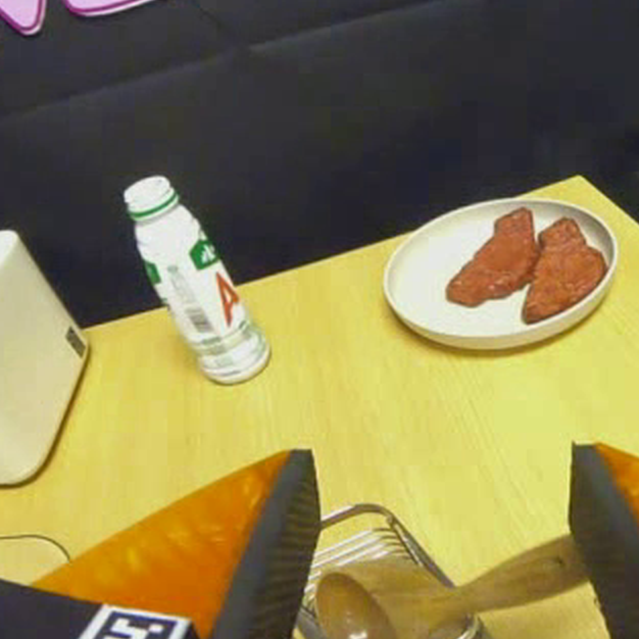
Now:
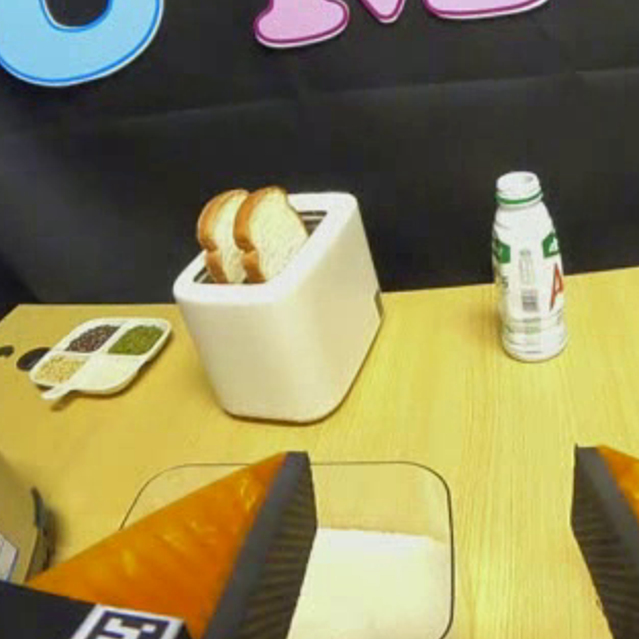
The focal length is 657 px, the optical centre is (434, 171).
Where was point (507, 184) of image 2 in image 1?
[135, 195]
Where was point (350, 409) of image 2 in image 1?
[59, 463]
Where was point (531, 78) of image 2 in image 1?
[199, 63]
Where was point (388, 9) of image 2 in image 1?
[30, 18]
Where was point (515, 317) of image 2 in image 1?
[193, 339]
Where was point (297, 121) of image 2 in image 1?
out of view
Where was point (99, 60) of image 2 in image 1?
out of view
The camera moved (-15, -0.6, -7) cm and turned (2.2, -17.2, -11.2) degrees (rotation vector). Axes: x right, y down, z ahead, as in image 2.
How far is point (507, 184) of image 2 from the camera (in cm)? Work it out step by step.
Same point in image 1: (135, 195)
Lens distortion: too large to triangulate
Depth ≈ 59.4 cm
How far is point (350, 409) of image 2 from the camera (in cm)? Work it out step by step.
Same point in image 1: (59, 463)
Lens distortion: too large to triangulate
Depth ≈ 59.3 cm
